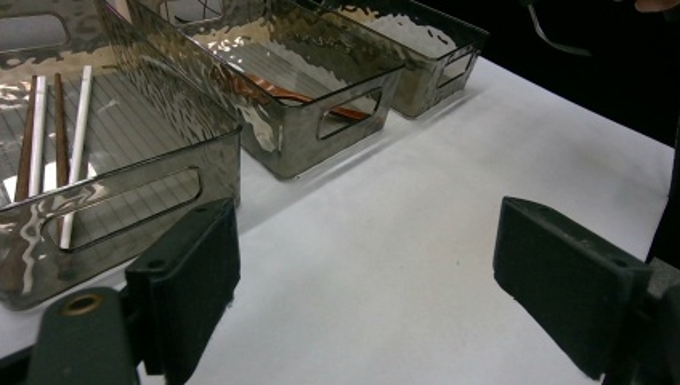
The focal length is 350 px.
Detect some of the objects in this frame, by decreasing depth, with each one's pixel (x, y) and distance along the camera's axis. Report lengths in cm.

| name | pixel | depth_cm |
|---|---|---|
| transparent gray plastic bin | [440, 52] | 49.6 |
| transparent gray plastic bin | [303, 89] | 41.5 |
| orange-brown utensil | [267, 85] | 39.6 |
| white chopstick | [40, 93] | 31.9 |
| transparent gray plastic bin | [157, 148] | 30.2 |
| brown wooden chopstick | [60, 125] | 29.6 |
| white chopstick | [79, 135] | 29.1 |
| brown wooden chopstick | [23, 180] | 25.0 |

